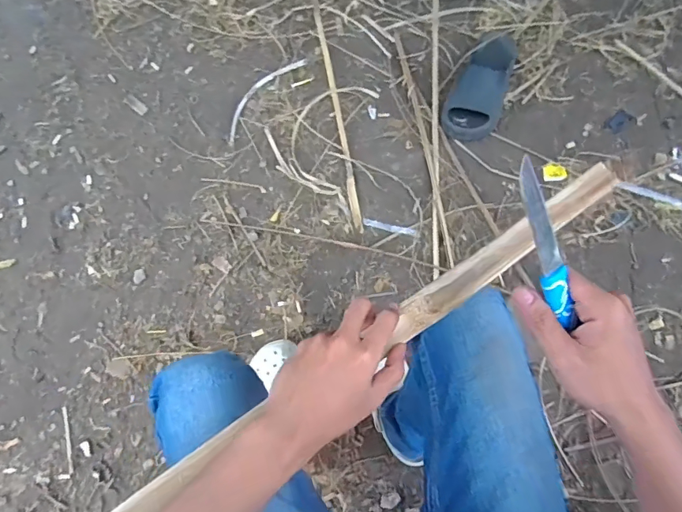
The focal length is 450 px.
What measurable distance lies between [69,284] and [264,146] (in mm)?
509

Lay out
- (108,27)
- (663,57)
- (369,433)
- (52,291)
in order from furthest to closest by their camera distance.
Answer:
(108,27) → (663,57) → (52,291) → (369,433)

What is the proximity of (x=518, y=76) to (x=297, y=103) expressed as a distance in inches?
20.54

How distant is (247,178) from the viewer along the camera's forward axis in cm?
103.1

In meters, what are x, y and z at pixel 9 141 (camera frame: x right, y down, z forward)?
(-0.772, -0.265, 1.073)

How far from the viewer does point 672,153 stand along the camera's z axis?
0.98m

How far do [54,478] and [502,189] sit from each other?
105.0 centimetres

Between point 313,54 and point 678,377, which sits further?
point 313,54

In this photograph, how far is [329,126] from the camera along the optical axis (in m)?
1.05

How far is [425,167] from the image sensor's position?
100.3 centimetres

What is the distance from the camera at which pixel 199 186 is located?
1.02m

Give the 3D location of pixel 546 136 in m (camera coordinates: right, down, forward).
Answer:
(0.467, -0.269, 1.017)

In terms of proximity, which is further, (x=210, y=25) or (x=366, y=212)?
(x=210, y=25)

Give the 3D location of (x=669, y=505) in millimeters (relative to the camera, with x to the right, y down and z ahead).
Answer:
(232, 176, 303)

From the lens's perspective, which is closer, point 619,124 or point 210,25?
point 619,124

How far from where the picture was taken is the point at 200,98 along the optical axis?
1.10 metres

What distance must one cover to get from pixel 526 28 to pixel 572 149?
320 millimetres

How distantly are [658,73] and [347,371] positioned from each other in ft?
3.76

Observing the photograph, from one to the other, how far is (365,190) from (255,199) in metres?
0.25

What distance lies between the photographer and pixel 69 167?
1.04 m

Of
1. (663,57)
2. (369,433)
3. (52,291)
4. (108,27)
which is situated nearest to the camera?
(369,433)

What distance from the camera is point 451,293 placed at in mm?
414

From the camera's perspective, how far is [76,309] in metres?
0.93
